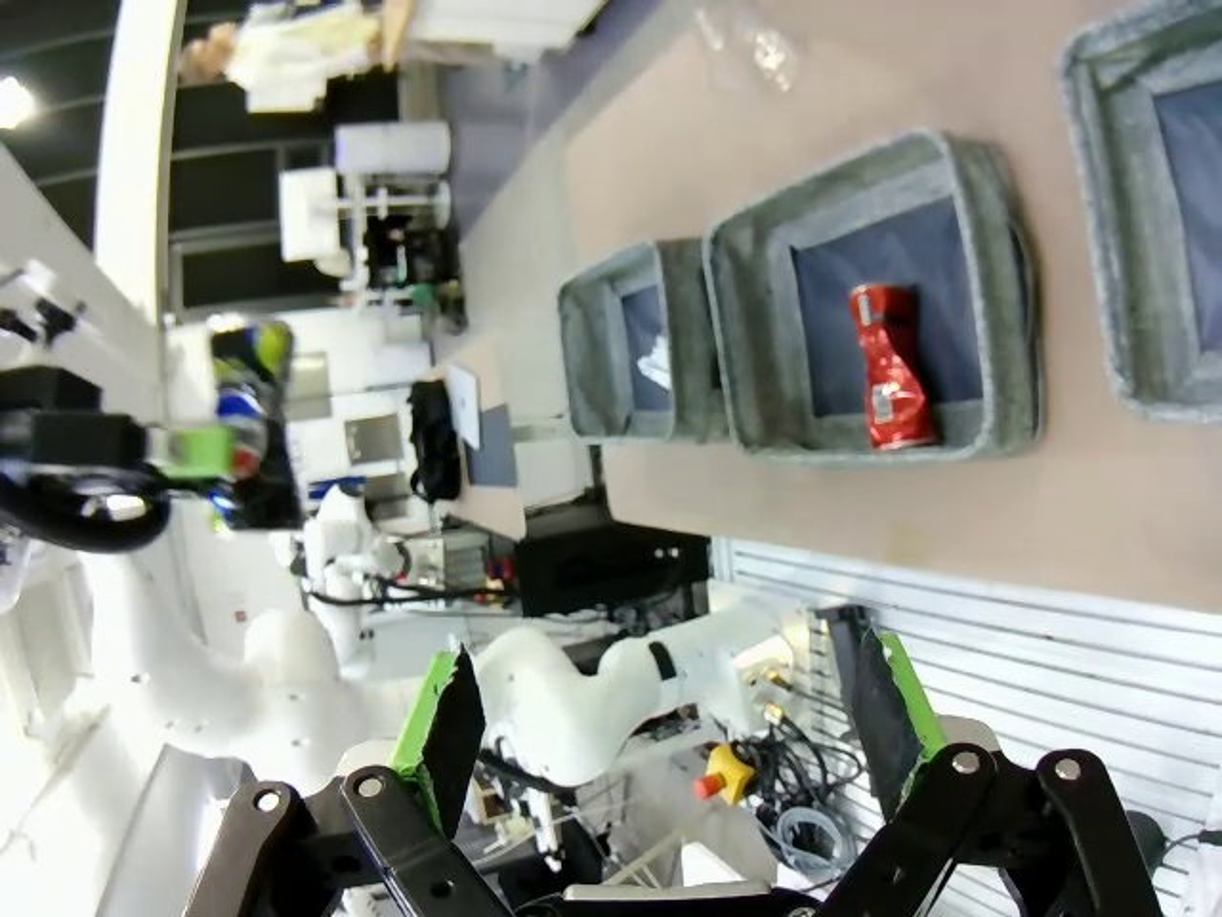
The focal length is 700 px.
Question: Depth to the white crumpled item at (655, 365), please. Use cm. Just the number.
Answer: 83.5

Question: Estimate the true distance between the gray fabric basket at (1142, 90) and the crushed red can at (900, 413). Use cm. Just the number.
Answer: 29.7

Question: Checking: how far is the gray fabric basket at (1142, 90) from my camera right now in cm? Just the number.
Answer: 28.2

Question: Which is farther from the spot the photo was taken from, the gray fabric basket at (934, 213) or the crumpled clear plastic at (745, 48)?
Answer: crumpled clear plastic

